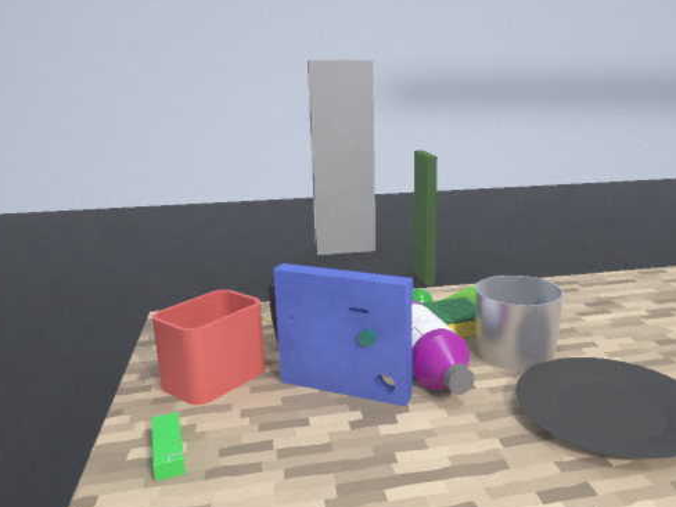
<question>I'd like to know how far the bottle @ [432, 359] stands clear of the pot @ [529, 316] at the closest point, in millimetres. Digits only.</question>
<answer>41</answer>
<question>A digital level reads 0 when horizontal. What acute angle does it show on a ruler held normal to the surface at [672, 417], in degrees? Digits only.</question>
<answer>69</answer>
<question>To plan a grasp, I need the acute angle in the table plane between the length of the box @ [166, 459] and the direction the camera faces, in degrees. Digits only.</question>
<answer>17</answer>
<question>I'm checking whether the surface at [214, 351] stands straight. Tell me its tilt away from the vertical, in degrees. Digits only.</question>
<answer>0</answer>
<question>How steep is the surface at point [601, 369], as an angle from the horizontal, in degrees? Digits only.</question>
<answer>14</answer>
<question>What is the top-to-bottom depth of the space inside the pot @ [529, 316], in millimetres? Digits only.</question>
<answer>81</answer>
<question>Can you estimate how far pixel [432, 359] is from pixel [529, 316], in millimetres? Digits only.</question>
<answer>132</answer>
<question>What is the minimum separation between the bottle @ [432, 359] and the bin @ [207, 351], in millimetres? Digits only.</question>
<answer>147</answer>
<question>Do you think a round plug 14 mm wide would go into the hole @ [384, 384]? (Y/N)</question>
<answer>Y</answer>
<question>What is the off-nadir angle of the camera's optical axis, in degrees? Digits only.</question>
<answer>73</answer>
